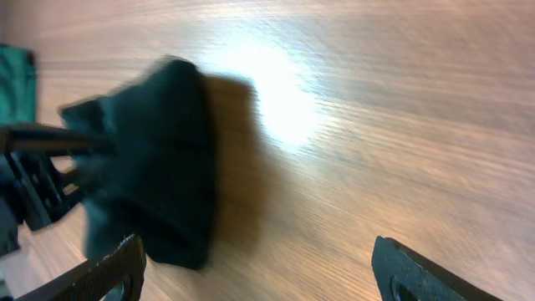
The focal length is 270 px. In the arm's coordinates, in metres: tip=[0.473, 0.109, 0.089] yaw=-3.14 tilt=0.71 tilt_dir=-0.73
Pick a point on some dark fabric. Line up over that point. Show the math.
Dark fabric: pixel (153, 201)
Going straight down, the gripper lands at: (347, 204)
Error right in the image ≈ -0.141 m
Error up in the image ≈ -0.005 m
Image right, in the arm's axes = (cos(yaw), sin(yaw)) = (cos(-3.14), sin(-3.14)) = (-1.000, -0.002)
Image up, in the arm's axes = (-sin(yaw), cos(yaw)) = (0.002, -1.000)
Move = error right × image right + error up × image up = -0.141 × (-1.000, -0.002) + (-0.005) × (0.002, -1.000) = (0.141, 0.005) m
New position = tip + move = (0.473, 0.109) + (0.141, 0.005) = (0.614, 0.114) m
Length of the move = √(0.141² + 0.005²) = 0.141 m
Lined up to begin with (within 0.02 m)? 0.141 ≥ 0.02, so no
